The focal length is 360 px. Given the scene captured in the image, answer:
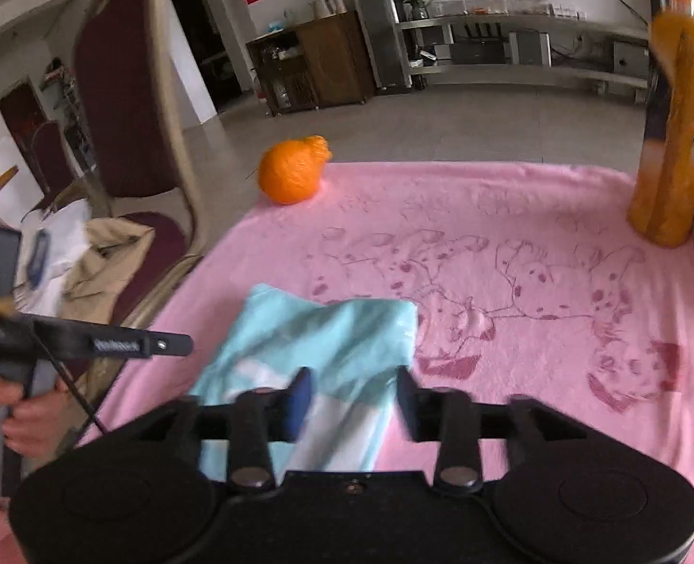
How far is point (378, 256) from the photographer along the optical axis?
1.288 feet

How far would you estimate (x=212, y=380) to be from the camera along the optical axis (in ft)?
1.00

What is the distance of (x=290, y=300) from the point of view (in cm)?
35.9

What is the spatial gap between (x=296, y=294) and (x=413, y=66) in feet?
6.80

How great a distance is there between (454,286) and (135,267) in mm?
411

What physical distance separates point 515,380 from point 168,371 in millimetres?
344

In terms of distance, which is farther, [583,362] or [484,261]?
[484,261]

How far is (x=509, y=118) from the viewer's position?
1.49m

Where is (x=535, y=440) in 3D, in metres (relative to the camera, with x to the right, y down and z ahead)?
(0.040, 0.034, 0.063)

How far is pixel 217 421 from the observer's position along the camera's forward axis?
8.1cm

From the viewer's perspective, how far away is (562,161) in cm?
113.2

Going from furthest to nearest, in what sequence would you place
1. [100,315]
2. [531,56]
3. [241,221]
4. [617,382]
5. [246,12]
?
[246,12] > [531,56] > [241,221] > [100,315] > [617,382]

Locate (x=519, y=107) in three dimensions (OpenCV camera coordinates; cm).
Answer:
(90.8, -93.5, 156.8)

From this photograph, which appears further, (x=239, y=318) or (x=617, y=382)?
(x=239, y=318)

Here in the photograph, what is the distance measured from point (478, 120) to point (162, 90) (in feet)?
4.97

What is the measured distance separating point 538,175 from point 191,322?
1.595 feet

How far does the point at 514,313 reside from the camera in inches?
11.47

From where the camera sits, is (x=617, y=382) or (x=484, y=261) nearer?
(x=617, y=382)

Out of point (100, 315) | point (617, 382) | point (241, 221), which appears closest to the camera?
point (617, 382)

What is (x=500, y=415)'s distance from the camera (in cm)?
8.0

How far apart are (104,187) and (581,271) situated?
86.9 centimetres

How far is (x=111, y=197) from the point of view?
651mm

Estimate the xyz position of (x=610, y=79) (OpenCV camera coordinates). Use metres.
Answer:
(1.449, -1.144, 1.324)
